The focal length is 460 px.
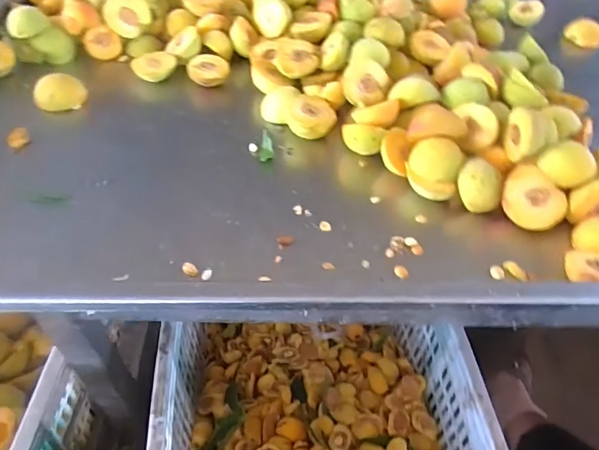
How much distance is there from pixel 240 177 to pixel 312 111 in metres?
0.132

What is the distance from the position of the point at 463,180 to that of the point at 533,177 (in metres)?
0.073

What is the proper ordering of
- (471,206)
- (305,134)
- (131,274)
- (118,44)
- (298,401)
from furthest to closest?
(118,44), (298,401), (305,134), (471,206), (131,274)

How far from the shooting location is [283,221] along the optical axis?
0.514 meters

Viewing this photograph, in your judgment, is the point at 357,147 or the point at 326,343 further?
the point at 326,343

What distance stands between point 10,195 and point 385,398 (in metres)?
0.545

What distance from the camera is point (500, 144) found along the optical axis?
560mm

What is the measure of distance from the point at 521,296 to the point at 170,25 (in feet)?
2.154

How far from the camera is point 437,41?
2.294 feet

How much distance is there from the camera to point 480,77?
1.956 feet

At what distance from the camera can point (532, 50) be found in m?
0.731

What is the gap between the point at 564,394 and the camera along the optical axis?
0.835 meters

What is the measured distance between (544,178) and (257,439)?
1.595ft

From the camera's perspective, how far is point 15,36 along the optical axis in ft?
2.208

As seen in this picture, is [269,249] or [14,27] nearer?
[269,249]

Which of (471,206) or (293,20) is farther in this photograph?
(293,20)

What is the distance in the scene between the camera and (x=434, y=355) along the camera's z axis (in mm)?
626

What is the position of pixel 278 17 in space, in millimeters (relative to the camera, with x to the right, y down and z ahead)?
(-33, -323, 720)

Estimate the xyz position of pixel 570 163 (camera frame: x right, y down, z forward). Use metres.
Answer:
(0.292, -0.066, 0.499)

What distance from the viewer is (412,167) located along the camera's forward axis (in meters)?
0.543

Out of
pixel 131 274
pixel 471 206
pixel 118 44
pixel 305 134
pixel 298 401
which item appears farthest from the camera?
pixel 118 44

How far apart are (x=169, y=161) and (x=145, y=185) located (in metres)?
0.050

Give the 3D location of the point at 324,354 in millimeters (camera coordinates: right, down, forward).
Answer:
(40, 202, 723)
